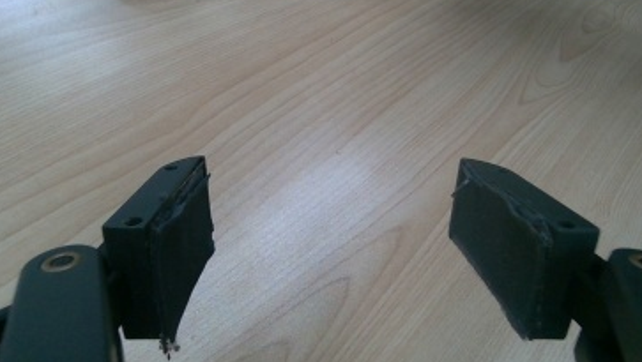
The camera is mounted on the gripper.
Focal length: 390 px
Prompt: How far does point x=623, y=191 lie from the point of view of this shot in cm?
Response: 23.2 centimeters

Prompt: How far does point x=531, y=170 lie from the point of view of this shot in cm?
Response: 23.1 centimeters

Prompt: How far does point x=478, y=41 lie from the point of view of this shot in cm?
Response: 29.8 centimeters

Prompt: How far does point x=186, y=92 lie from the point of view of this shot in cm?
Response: 22.5 centimeters

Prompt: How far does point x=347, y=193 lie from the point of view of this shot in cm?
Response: 20.2 centimeters

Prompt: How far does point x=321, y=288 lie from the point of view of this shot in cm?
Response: 17.2 centimeters

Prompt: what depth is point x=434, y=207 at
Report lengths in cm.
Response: 20.6 centimeters

